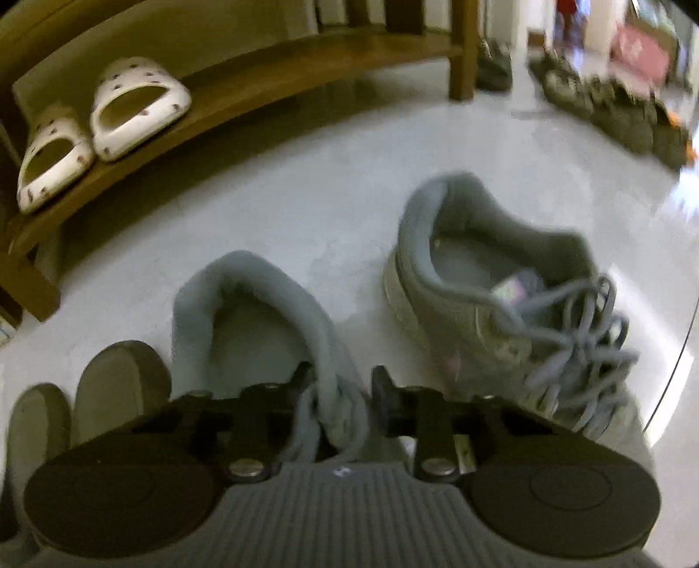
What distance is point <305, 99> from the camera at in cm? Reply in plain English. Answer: From the lens, point <305, 99> is about 50.2 centimeters away.
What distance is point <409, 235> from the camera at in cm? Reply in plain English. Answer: From the lens, point <409, 235> is about 15.3 centimeters away.
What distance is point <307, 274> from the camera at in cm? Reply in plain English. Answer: From the lens, point <307, 274> is about 25.9 centimeters away.
